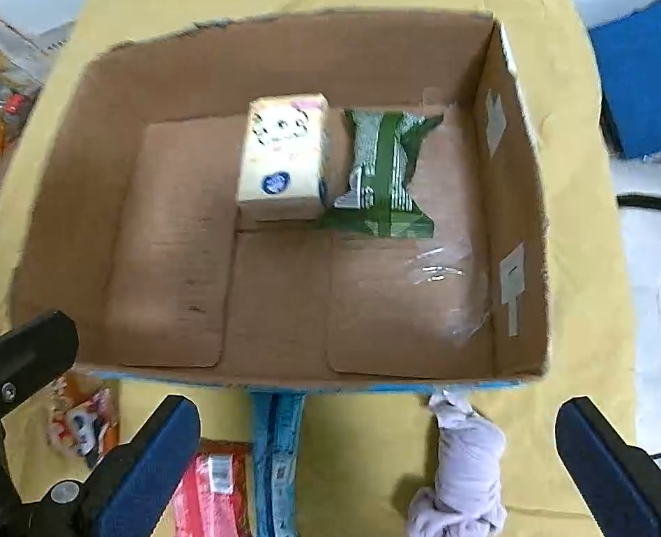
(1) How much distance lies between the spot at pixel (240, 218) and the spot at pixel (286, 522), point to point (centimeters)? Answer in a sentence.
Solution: Measured in 3D, the distance from the spot at pixel (240, 218) to the spot at pixel (286, 522) is 20.9 centimeters.
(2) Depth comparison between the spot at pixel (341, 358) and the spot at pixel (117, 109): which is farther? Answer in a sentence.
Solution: Of the spot at pixel (341, 358) and the spot at pixel (117, 109), the one sitting further away is the spot at pixel (117, 109).
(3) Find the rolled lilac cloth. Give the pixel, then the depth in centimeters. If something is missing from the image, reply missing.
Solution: (460, 491), 21.0 centimeters
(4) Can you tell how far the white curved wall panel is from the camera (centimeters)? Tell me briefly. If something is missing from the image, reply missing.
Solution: missing
